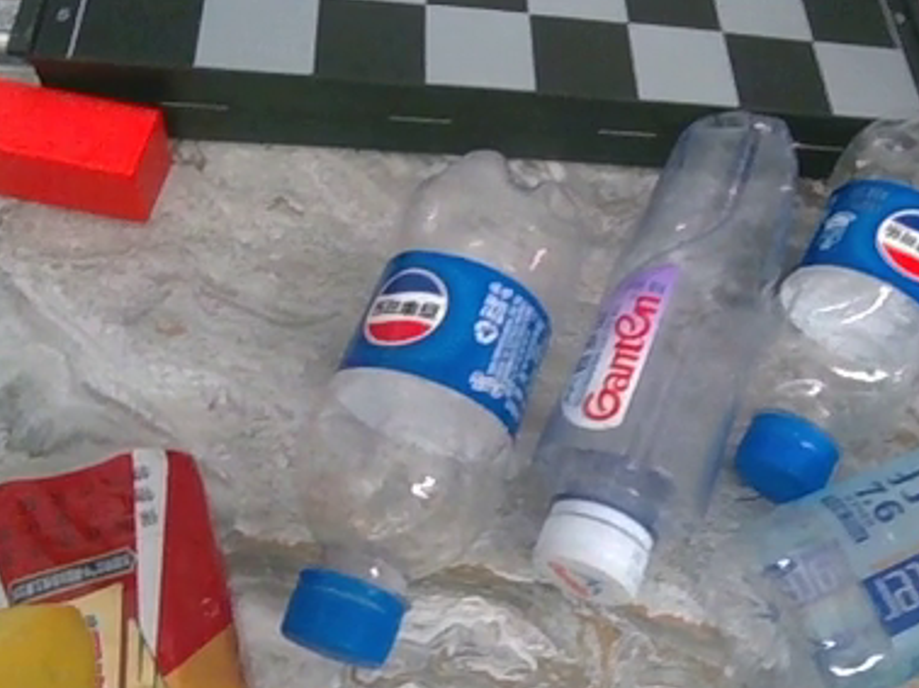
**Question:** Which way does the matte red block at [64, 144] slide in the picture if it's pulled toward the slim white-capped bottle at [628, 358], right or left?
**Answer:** Right.

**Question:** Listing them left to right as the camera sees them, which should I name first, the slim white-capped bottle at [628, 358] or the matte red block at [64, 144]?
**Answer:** The matte red block.

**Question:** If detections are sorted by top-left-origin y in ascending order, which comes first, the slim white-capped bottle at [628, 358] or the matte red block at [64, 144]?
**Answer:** The matte red block.

